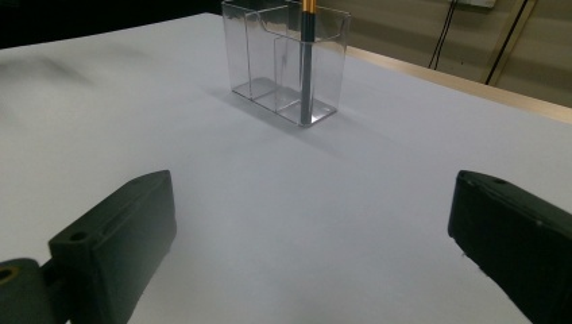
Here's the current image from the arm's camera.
- How much distance separates the camera from the point at <177, 276> (centimetres)?
- 17.0 centimeters
- How much distance separates the camera from the point at <147, 39> (centimetres)?
- 52.0 centimeters
- How much distance separates the camera from the point at <447, 257> (centimetres)?
- 18.1 centimeters
- How much distance separates the camera from the point at <387, 29> (centimetres)?
- 147.1 centimeters
- How much distance separates the camera from the point at <42, 228> (centimetres)?
- 19.7 centimeters
- How much distance separates the camera from the point at <364, 180> (centimetres)?
- 23.7 centimeters
- the depth at the point at <417, 15> (centimetres)?
- 134.9 centimeters
